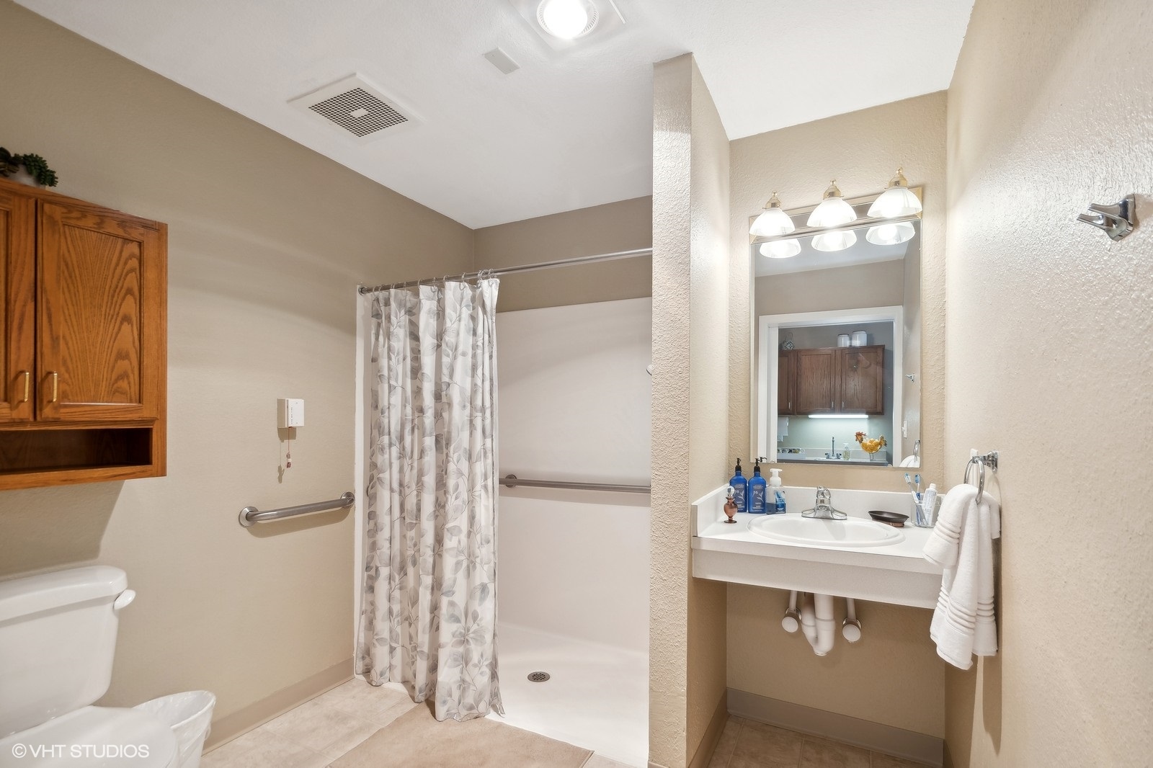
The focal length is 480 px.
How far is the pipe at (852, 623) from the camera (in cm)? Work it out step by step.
Opposite edges: (851, 598), (851, 643)
Real size ≈ 16.7 cm
Size in pixels = 643 − 598 = 45 px
Distance = focal length × real size / size in pixels = 480 × 16.7 / 45 = 178.1 cm
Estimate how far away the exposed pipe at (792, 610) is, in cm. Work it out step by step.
Opposite edges: (795, 590), (788, 632)
Real size ≈ 16.6 cm
Size in pixels = √((795 − 788)² + (632 − 590)²) = 43 px
Distance = focal length × real size / size in pixels = 480 × 16.6 / 43 = 185.3 cm
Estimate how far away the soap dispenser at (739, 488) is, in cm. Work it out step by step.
Opposite edges: (738, 458), (738, 512)
Real size ≈ 21.8 cm
Size in pixels = 512 − 458 = 54 px
Distance = focal length × real size / size in pixels = 480 × 21.8 / 54 = 193.8 cm
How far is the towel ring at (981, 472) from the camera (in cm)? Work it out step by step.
Opposite edges: (997, 451), (975, 502)
Real size ≈ 14.0 cm
Size in pixels = √((997 − 975)² + (502 − 451)²) = 56 px
Distance = focal length × real size / size in pixels = 480 × 14.0 / 56 = 120.0 cm
